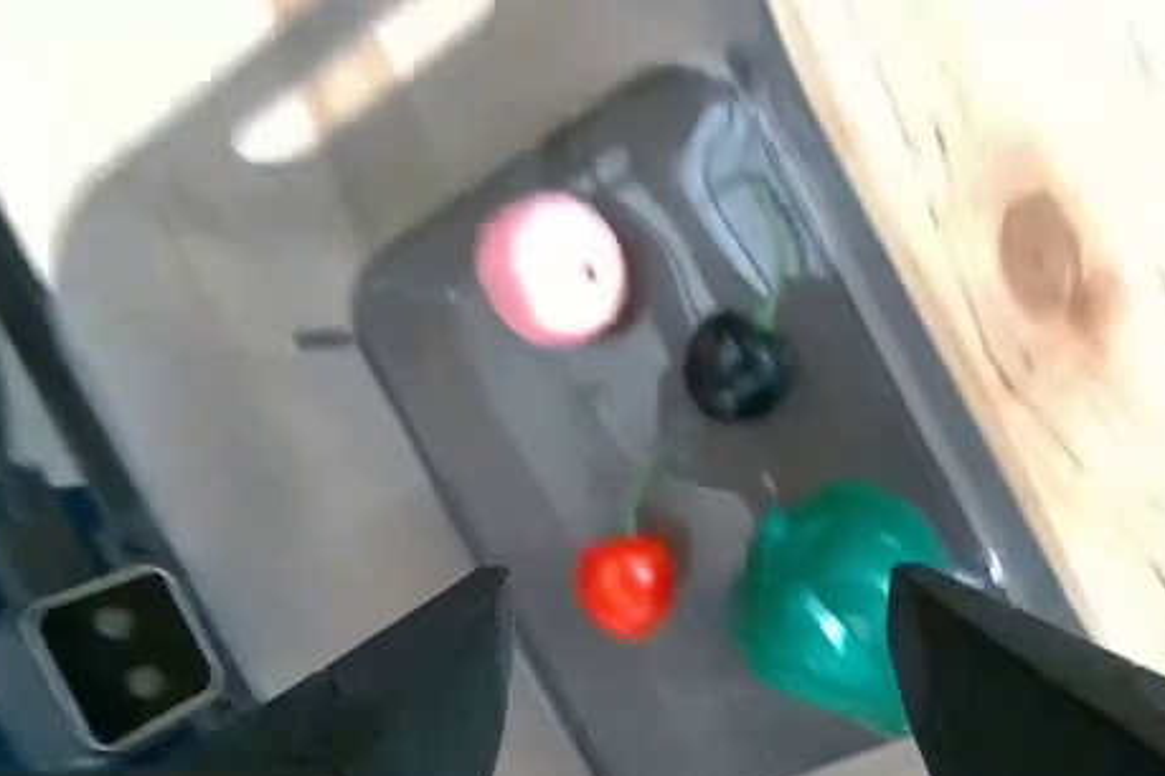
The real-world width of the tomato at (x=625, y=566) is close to 2.4 cm.
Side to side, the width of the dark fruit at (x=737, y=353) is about 2.3 cm.
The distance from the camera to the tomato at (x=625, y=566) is 20.4 cm.
